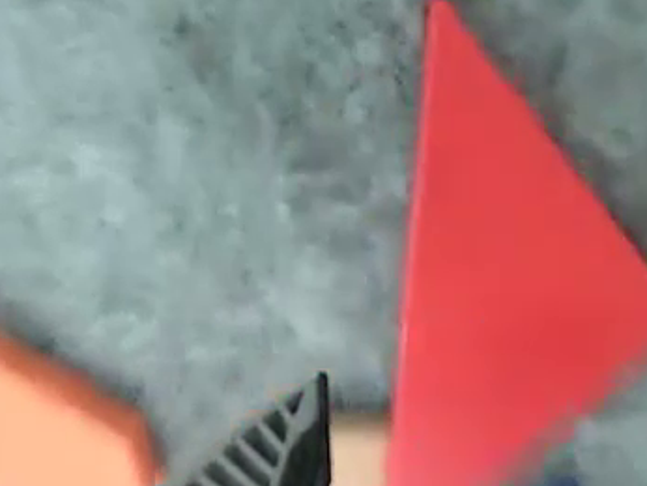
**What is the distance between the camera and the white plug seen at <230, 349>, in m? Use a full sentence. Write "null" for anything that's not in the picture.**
null

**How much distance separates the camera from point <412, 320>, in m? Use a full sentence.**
From the look of it, point <412, 320> is 0.139 metres from the camera.

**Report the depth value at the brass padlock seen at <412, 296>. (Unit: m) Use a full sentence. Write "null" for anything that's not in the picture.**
null

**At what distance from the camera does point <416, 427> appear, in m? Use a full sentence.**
Along the camera's viewing axis, point <416, 427> is 0.144 metres out.

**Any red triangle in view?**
yep

